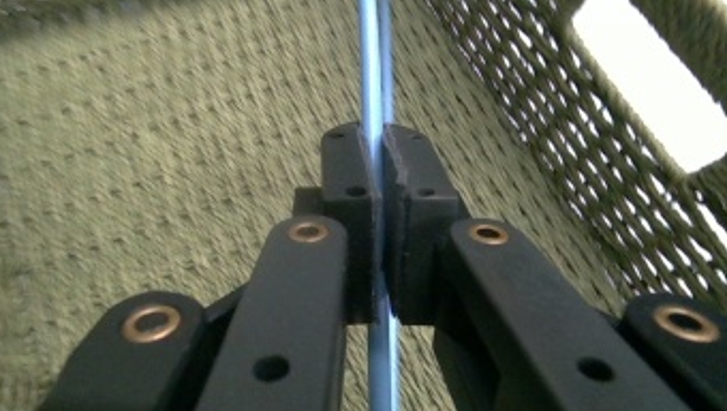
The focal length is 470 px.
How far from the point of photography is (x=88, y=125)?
0.22 m

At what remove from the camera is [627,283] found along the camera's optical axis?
23.1 centimetres

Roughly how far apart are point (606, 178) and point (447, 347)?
0.17 m

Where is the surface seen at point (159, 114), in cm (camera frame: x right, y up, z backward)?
(-10.2, 4.5, -22.8)

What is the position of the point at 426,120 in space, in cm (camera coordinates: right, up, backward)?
(3.4, 4.6, -25.3)

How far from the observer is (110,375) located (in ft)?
0.17

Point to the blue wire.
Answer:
[375, 37]

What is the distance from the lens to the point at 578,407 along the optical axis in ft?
0.16

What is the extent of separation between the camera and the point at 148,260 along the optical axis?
0.665 feet

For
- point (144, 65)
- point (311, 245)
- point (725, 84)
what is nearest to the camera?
point (311, 245)

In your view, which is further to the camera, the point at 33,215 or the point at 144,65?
the point at 144,65

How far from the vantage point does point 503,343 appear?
62 mm

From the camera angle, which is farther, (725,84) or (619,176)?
(619,176)

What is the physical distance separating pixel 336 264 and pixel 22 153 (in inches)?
8.15

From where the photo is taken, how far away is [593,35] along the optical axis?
31.2cm

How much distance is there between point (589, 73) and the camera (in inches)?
8.30

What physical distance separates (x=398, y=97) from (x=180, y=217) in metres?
0.13

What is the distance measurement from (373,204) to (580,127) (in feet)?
0.57
